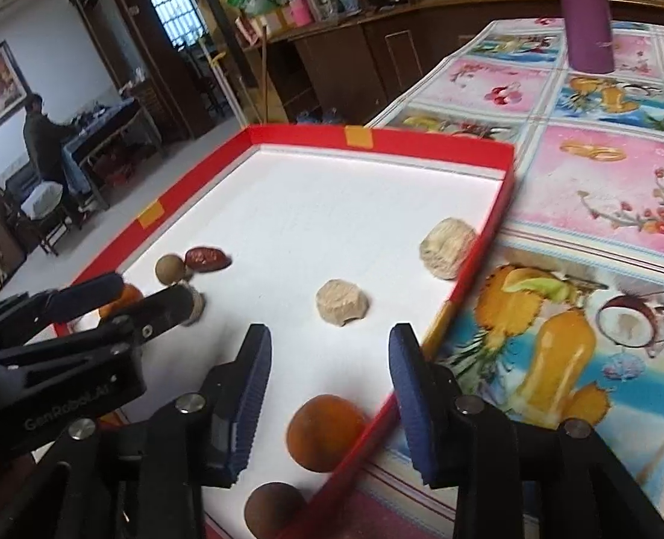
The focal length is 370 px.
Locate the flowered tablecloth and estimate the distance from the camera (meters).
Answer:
(634, 183), 0.179 meters

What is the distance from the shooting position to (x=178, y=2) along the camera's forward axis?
383.2 centimetres

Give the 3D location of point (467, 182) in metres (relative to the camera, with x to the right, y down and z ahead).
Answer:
(0.090, -0.056, 0.228)

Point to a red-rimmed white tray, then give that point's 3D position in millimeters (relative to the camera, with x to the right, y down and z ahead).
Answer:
[363,141], at (24, -98, 273)

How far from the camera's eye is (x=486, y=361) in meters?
0.150

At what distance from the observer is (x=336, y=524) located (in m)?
0.120

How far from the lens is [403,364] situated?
9.9 centimetres

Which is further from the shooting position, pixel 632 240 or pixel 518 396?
pixel 632 240

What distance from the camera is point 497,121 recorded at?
286 mm

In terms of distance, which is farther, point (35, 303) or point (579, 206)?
point (579, 206)

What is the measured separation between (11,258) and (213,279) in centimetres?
423.5

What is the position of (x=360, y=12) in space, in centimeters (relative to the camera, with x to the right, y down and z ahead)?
(12.3, -105.7, 126.7)

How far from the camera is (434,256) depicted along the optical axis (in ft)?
0.568

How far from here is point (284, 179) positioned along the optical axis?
299mm

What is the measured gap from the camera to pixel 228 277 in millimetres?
233

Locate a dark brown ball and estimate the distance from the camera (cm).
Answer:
(273, 511), 11.1 cm

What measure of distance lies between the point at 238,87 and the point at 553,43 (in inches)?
80.27

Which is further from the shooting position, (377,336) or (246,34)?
(246,34)

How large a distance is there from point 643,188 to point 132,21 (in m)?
3.817

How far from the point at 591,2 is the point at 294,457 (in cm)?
46.7
